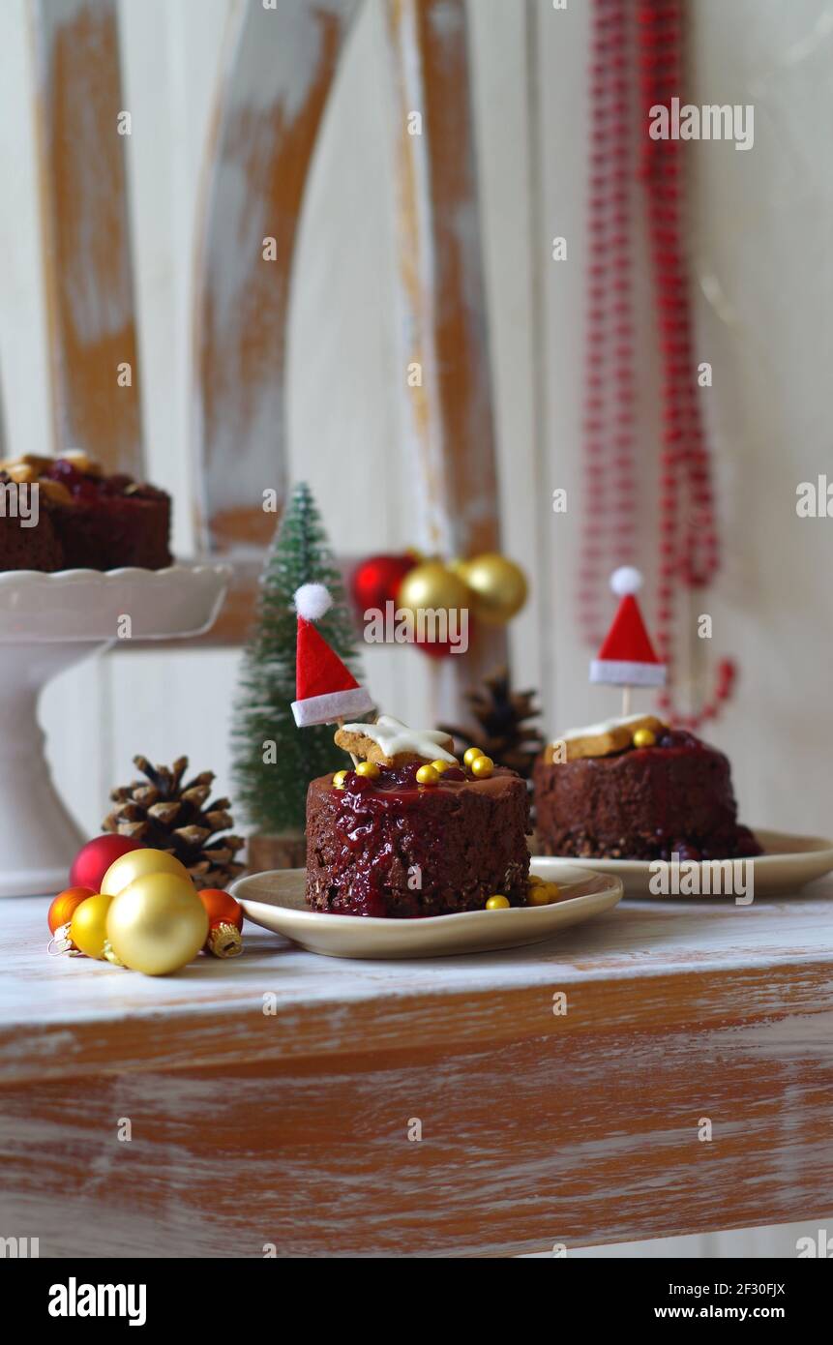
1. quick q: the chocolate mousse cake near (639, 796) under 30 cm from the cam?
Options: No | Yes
No
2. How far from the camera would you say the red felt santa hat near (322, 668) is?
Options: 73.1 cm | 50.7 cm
73.1 cm
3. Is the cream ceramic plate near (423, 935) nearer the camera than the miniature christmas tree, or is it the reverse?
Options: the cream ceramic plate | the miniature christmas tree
the cream ceramic plate
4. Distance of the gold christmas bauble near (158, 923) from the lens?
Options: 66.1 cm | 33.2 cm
66.1 cm
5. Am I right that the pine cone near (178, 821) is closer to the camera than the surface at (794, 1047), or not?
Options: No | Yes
No
